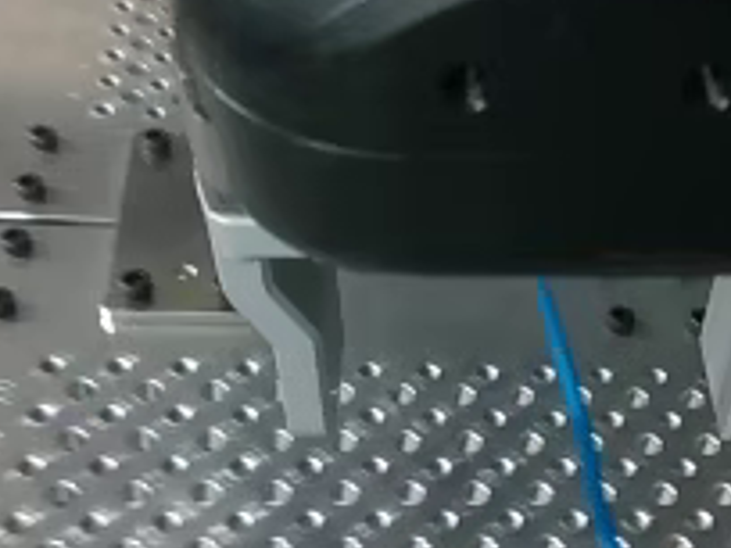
Estimate the distance from the camera to the spot at (510, 381).
A) 155.4 cm
B) 74.9 cm
C) 36.1 cm
Answer:
C
So which is further, the spot at (116, 162) or the spot at (464, 438)?
A) the spot at (116, 162)
B) the spot at (464, 438)
Answer:
A
Give an estimate of the distance between the spot at (510, 381) and the spot at (116, 162).
A) 4.1 cm
B) 8.5 cm
C) 36.8 cm
D) 17.7 cm
Answer:
D
i need the depth for the spot at (66, 94)
A) 64.9 cm
B) 46.0 cm
Answer:
B
Checking: how far is the spot at (567, 460) from my camera right now?
A) 33.9 cm
B) 18.9 cm
Answer:
A
Give me the range from the camera to the spot at (546, 535).
A) 51.5 cm
B) 31.7 cm
C) 19.5 cm
Answer:
B
camera to the spot at (48, 463) distance pls
A) 54.9 cm
B) 93.1 cm
C) 32.3 cm
Answer:
C
Can you estimate how far the spot at (66, 94) is from the spot at (464, 438)?
A) 22.9 cm
B) 81.2 cm
C) 43.1 cm
D) 12.1 cm
Answer:
A
